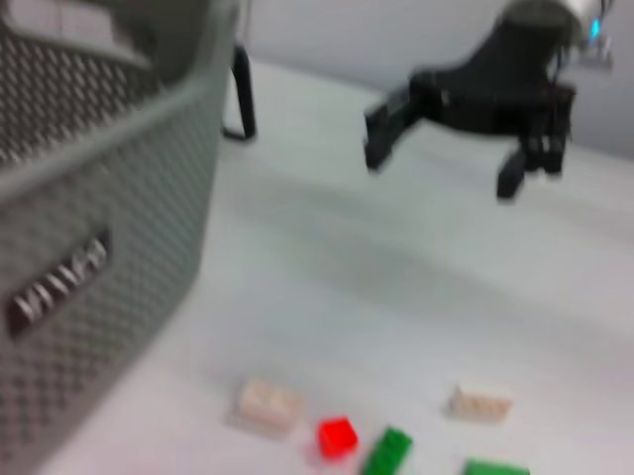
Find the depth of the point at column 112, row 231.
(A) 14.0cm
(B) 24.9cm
B
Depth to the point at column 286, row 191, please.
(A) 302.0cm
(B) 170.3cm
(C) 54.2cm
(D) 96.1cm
C
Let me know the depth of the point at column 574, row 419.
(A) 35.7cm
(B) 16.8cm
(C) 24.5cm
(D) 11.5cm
A
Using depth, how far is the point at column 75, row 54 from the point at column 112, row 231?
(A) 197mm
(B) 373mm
A
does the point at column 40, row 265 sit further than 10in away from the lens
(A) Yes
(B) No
B
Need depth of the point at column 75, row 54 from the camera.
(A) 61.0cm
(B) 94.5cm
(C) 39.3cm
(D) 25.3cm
C
